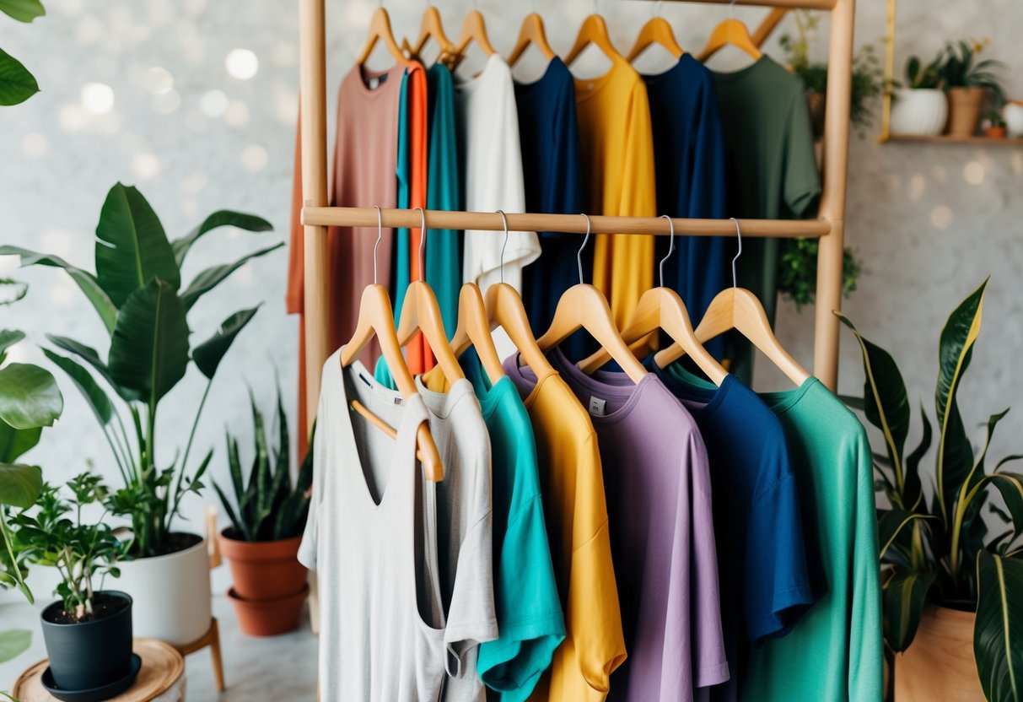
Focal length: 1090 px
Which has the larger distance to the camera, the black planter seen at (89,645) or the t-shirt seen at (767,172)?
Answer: The t-shirt is deeper.
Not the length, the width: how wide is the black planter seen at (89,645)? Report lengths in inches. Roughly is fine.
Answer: 6 in
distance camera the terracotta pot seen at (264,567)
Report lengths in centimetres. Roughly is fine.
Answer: It's about 202 cm away.
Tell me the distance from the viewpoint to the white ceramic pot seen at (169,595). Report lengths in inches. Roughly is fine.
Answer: The depth is 70 in.
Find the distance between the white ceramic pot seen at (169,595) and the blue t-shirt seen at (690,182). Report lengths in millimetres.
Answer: About 1124 mm apart.
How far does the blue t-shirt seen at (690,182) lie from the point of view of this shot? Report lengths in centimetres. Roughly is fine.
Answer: Around 193 cm.
